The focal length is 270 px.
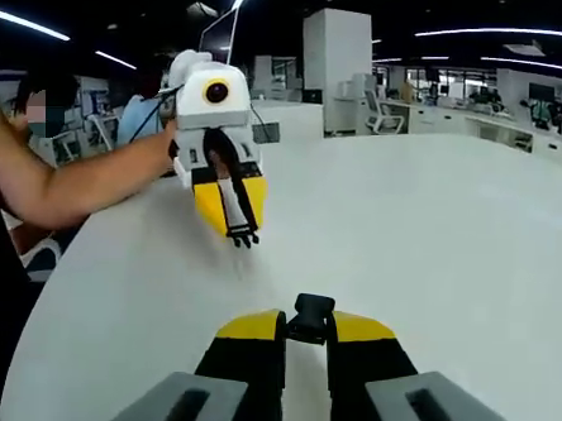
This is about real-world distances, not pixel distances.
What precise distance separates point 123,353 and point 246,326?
0.11 m

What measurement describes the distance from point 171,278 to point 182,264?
0.067 ft

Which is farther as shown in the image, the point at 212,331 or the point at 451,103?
the point at 451,103

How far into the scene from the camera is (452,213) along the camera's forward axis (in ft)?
0.89

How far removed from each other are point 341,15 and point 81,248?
5.25 m

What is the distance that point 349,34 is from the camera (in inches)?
158.25

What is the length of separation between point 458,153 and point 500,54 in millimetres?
5060

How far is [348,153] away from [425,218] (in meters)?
0.31

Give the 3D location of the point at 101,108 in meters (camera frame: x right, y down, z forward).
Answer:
(-4.245, -2.294, 4.872)

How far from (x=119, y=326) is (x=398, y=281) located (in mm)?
209

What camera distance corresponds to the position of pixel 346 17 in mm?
3865

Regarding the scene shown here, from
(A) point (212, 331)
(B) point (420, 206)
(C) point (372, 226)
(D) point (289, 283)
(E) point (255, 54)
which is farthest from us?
(E) point (255, 54)

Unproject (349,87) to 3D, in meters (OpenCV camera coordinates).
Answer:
(1.111, -2.027, 3.973)

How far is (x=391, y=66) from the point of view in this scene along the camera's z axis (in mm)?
4609

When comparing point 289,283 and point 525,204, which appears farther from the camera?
point 525,204

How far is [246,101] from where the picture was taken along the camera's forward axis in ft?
0.84

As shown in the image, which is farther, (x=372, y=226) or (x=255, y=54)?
(x=255, y=54)

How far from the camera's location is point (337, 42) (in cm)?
405.0

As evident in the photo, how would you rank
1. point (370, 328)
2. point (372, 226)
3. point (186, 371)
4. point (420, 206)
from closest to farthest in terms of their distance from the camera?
point (370, 328) < point (186, 371) < point (372, 226) < point (420, 206)

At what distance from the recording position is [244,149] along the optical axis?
0.26 meters

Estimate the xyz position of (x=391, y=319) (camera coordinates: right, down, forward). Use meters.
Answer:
(0.070, 0.071, 0.152)

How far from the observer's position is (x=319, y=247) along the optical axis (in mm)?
237

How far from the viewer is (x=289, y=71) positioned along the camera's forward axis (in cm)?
502.1
